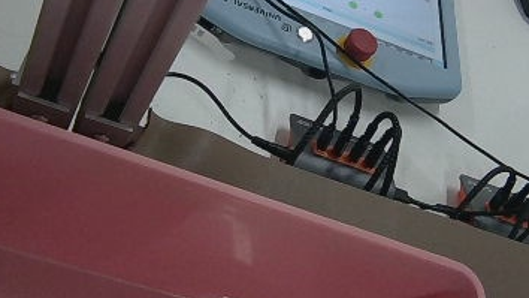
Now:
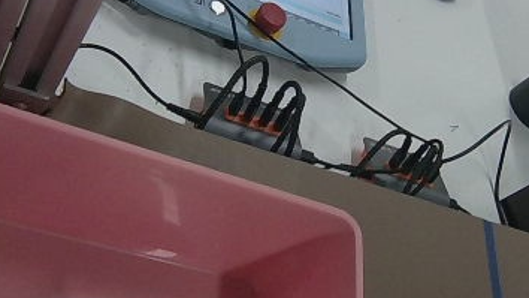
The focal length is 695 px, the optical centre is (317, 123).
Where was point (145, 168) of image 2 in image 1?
[238, 213]
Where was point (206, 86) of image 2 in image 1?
[293, 118]
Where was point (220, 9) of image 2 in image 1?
[307, 36]
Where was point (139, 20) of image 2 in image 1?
[222, 48]
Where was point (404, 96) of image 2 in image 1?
[501, 130]
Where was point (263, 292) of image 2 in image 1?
out of view
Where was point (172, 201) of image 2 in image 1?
[266, 251]
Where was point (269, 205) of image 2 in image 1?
[377, 258]
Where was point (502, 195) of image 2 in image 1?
out of view
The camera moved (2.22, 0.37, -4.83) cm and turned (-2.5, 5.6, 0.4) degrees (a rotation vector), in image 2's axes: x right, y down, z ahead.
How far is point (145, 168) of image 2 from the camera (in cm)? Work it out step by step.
Same point in image 1: (238, 213)
Lens distortion: small
With the camera's turn undone = (238, 213) rotated by (2.5, -5.6, -0.4) degrees = (169, 184)
Parallax in x = 169 - 145 = 24 px
Pixels from centre = 169 - 317 = -148 px
Depth = (focal length * move right - pixels from centre * move ahead) / parallax = (695 * 2.22 - (-148) * (-4.83)) / 24 = (1542.9 - 714.84) / 24 = 828.06 / 24 = 34.5 cm
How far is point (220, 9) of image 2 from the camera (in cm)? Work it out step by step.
Same point in image 1: (307, 36)
Lens distortion: small
With the camera's turn undone = (307, 36) rotated by (2.5, -5.6, -0.4) degrees = (238, 5)
Parallax in x = 238 - 220 = 18 px
Pixels from centre = 238 - 317 = -79 px
Depth = (focal length * move right - pixels from centre * move ahead) / parallax = (695 * 2.22 - (-79) * (-4.83)) / 18 = (1542.9 - 381.57) / 18 = 1161.33 / 18 = 64.5 cm
